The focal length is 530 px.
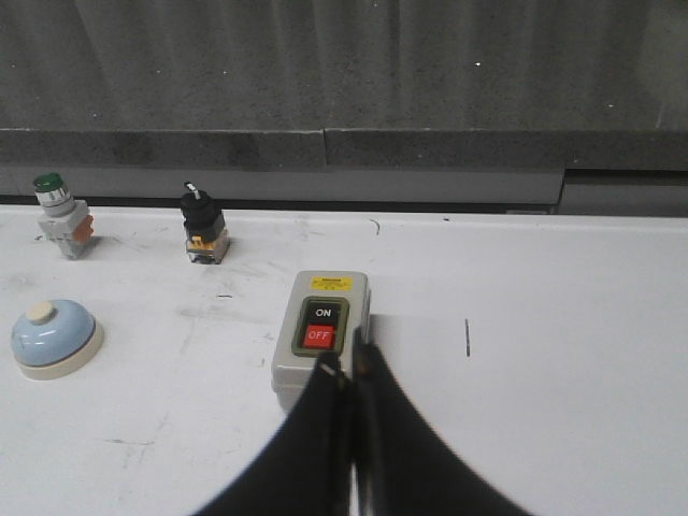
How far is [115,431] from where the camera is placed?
1.186ft

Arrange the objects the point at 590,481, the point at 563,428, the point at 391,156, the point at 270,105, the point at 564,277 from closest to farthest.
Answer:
the point at 590,481 → the point at 563,428 → the point at 564,277 → the point at 391,156 → the point at 270,105

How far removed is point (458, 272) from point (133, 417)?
0.927ft

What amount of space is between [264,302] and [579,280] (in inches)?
10.53

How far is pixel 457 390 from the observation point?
37.1cm

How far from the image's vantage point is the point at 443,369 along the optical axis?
1.267ft

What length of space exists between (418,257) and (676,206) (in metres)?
0.256

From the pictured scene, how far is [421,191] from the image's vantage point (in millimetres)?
538

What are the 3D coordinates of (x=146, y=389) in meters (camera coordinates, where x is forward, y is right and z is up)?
(0.388, -0.141, -0.105)

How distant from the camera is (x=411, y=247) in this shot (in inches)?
19.63

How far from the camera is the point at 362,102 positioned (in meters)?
0.537

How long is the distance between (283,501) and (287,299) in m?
0.394

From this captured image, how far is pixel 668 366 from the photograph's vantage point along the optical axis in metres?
0.375

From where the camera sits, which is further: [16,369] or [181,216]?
[181,216]

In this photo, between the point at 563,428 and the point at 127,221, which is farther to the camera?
the point at 127,221

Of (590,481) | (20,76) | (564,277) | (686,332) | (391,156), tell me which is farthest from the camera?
(20,76)

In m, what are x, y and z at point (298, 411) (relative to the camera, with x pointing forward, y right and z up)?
(0.085, -0.007, -0.026)

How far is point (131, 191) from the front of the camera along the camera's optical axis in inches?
22.96

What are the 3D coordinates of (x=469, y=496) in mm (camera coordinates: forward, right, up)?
(63, 15, -30)

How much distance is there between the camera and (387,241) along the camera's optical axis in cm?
50.8

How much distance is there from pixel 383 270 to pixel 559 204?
19.7 cm

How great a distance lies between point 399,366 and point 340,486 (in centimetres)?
33.1
